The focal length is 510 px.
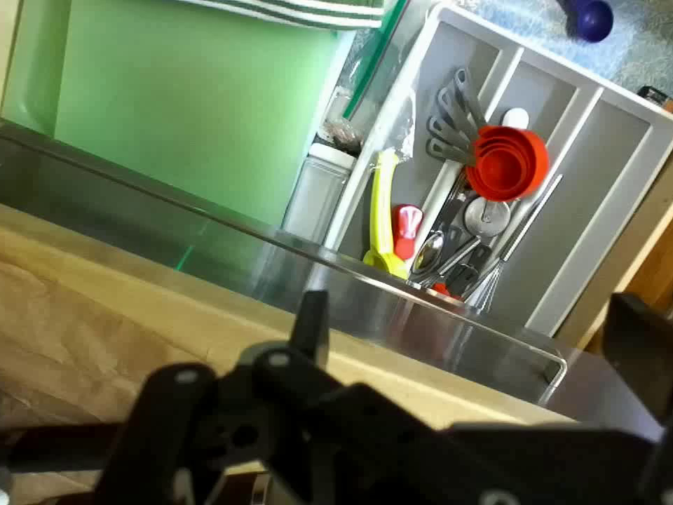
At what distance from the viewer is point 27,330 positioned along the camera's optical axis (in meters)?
0.290

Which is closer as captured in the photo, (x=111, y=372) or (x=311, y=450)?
(x=311, y=450)

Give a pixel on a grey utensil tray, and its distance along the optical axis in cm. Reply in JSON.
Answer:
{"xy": [588, 210], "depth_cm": 60.6}

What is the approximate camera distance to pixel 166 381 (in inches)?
4.23

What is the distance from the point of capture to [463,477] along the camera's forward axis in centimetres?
7.2

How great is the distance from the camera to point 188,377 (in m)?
0.108

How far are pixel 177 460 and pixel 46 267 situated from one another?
0.762 ft

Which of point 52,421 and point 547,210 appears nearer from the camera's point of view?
point 52,421

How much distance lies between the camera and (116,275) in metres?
0.281

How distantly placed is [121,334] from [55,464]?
8.6cm

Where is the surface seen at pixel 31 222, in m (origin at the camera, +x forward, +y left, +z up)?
(0.288, 0.164, 0.016)

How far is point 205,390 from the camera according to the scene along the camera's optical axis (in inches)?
4.13

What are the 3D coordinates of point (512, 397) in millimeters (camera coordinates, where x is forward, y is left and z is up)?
(325, -114, -93)

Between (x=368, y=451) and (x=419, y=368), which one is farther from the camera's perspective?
(x=419, y=368)

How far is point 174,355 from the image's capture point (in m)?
0.295

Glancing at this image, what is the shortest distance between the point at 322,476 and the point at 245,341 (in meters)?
0.200

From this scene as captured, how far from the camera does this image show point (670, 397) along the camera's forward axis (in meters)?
0.122

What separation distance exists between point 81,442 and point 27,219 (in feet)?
0.428
